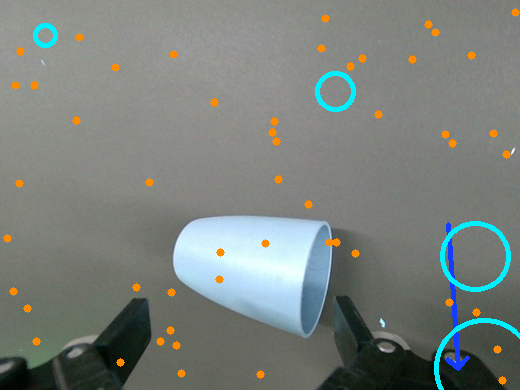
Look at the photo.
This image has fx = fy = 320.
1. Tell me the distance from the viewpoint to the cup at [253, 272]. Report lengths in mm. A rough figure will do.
around 196 mm
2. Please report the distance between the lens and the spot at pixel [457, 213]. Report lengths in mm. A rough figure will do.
around 216 mm
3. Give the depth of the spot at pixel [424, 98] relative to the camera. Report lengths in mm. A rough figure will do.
around 216 mm
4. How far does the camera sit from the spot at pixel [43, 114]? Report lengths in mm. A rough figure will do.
around 341 mm
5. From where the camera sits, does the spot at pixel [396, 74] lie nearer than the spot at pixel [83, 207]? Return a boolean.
true
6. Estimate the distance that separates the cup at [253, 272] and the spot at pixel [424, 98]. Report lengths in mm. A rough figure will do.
around 166 mm
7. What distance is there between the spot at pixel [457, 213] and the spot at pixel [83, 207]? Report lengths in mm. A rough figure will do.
around 346 mm
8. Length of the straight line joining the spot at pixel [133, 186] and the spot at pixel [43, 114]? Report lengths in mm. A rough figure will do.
around 143 mm
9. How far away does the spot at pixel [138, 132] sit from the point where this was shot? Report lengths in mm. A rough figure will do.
around 300 mm
